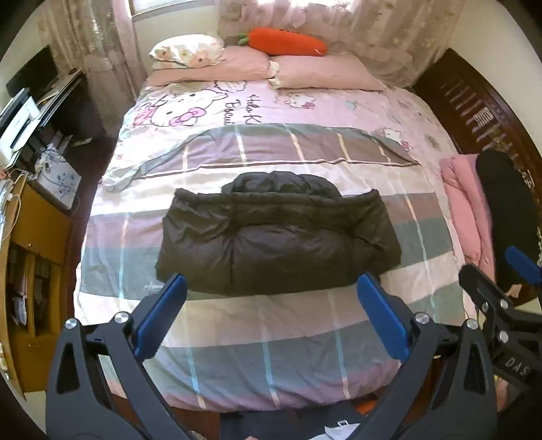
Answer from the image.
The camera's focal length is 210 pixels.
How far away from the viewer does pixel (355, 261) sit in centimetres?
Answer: About 49.1 cm
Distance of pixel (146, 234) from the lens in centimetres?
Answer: About 54.0 cm
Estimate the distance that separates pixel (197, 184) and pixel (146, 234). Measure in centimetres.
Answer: About 22.2 cm
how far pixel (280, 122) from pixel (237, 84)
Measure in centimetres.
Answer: About 37.1 cm
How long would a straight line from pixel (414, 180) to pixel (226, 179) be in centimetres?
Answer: About 76.2 cm
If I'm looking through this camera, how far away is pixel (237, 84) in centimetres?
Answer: About 88.8 cm
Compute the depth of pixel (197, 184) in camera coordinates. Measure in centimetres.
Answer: About 61.6 cm
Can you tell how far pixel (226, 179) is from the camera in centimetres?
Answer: About 63.3 cm
